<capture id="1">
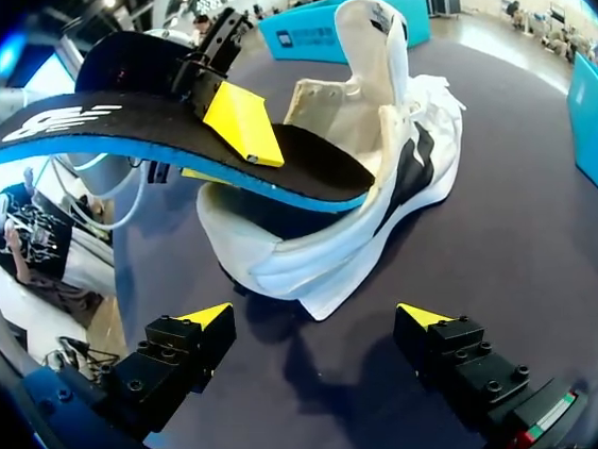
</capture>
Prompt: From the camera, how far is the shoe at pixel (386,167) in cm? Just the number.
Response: 10.4

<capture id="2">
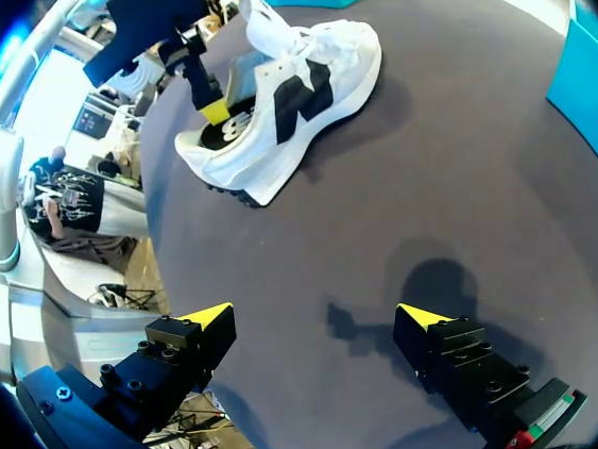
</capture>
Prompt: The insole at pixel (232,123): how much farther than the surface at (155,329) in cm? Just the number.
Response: 14.9

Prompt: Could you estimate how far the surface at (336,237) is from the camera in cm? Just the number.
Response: 22.0

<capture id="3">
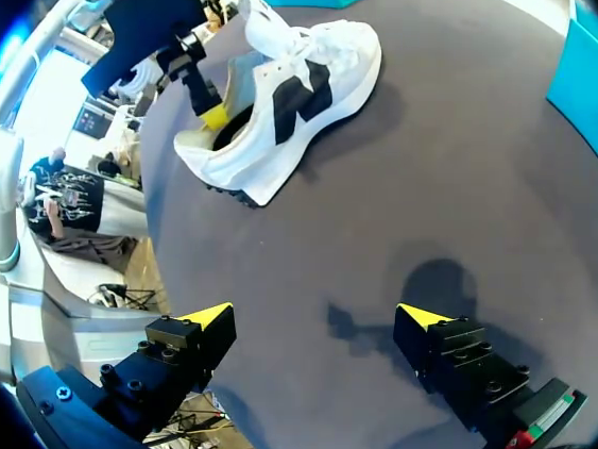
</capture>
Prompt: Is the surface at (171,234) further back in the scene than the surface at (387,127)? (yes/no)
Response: yes

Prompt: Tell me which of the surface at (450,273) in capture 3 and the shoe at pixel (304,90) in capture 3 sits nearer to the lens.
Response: surface at (450,273) in capture 3

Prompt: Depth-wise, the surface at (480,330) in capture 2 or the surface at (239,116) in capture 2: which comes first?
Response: surface at (480,330) in capture 2

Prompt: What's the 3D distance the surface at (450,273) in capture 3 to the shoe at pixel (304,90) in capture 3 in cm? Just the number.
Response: 21.7

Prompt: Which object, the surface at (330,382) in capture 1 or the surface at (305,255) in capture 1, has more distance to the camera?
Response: surface at (330,382) in capture 1

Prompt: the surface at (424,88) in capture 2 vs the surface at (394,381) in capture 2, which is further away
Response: surface at (424,88) in capture 2

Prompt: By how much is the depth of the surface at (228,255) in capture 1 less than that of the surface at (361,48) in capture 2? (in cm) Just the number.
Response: 8.0

